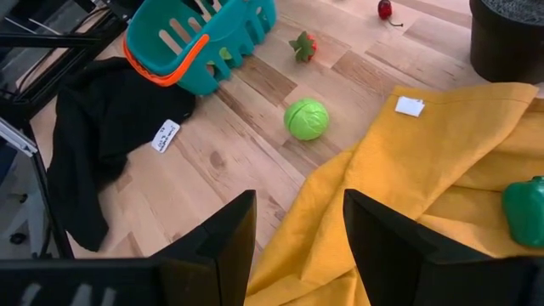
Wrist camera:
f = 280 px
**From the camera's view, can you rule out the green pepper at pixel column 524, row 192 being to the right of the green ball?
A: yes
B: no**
B

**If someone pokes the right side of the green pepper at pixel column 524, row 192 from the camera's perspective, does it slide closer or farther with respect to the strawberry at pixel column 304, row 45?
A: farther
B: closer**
B

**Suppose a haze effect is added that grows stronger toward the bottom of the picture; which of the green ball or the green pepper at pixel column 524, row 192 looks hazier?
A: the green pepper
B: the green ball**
A

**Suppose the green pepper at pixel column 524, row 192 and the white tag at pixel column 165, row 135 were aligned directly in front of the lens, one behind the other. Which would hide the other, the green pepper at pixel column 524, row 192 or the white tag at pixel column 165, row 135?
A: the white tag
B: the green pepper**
B

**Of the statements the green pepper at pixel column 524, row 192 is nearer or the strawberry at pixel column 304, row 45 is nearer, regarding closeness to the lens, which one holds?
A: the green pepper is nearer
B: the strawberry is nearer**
A

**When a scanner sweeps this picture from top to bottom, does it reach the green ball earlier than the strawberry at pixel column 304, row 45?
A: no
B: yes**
A

